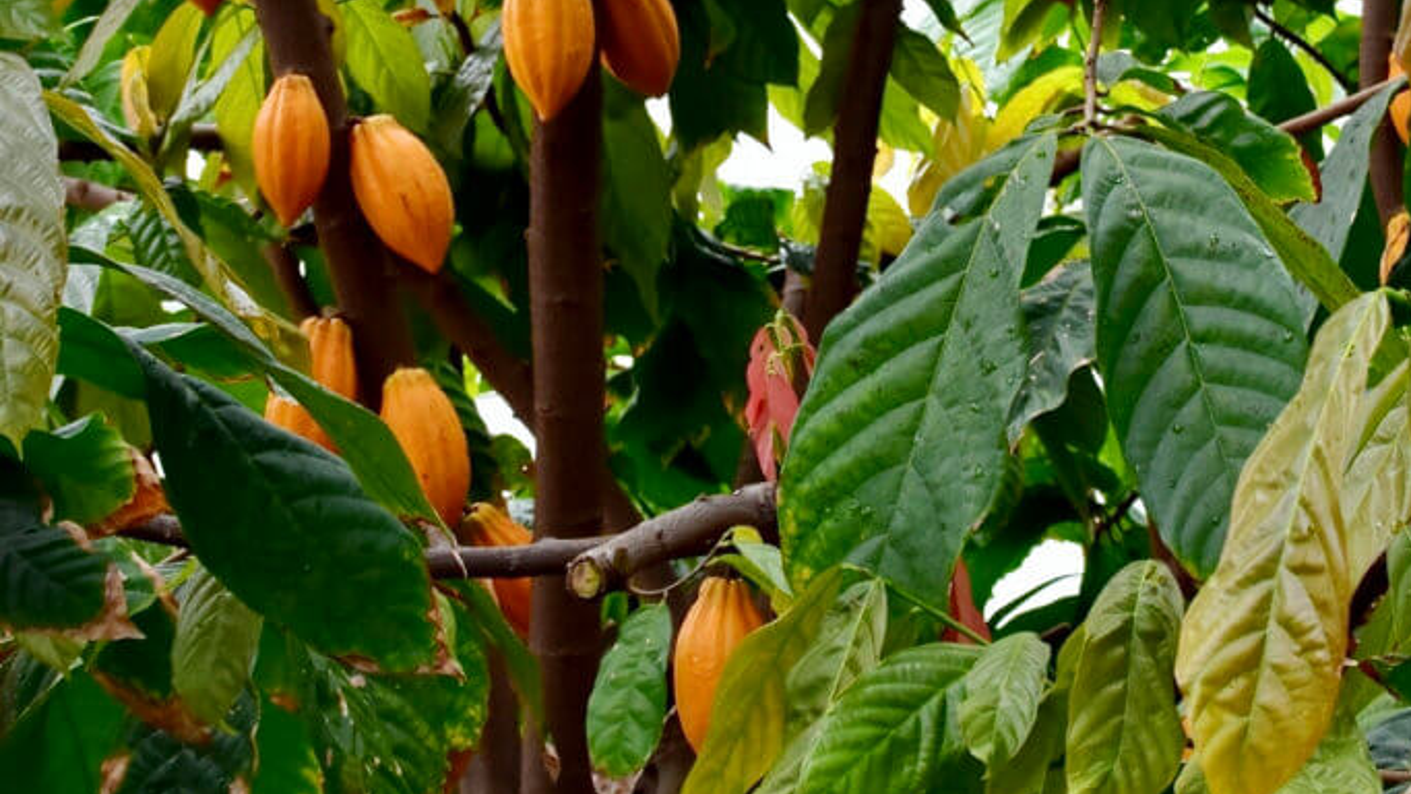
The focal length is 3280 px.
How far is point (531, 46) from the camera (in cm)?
278.4
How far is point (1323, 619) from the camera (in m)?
1.669
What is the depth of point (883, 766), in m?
2.010
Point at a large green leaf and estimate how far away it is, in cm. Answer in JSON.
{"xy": [916, 389], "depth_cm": 204.8}
